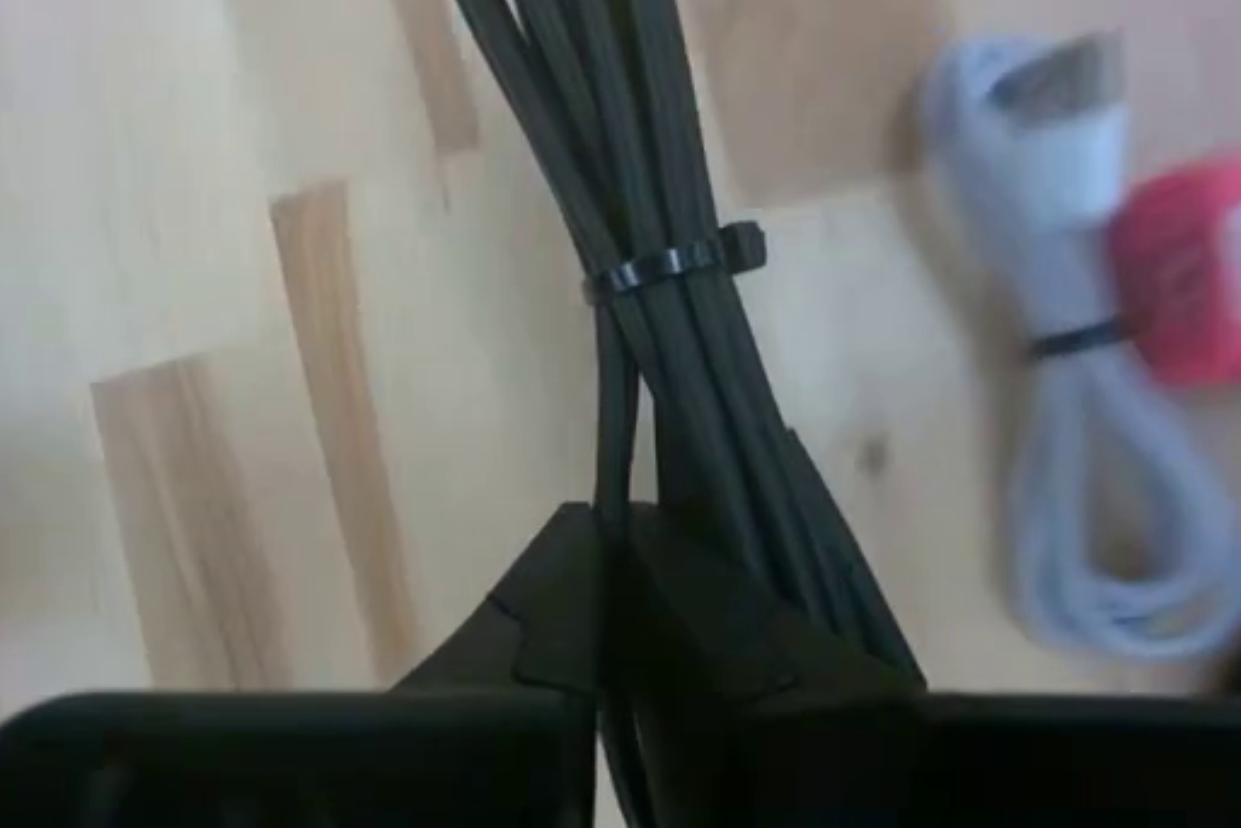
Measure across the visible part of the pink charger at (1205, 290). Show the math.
Physical size ≈ 3.2 cm
Edges: (1205, 161), (1205, 383)
Size in the image = 383 - 161 = 222 px
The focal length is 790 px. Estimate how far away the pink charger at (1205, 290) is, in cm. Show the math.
Distance from the camera = focal length · physical size / size in the image = 790 · 3.2 / 222 = 11.4 cm
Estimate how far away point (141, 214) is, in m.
0.155
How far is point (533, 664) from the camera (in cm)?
6.2
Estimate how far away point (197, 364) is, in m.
0.153
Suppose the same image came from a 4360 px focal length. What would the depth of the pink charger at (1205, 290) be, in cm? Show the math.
Distance from the camera = focal length · physical size / size in the image = 4360 · 3.2 / 222 = 62.8 cm
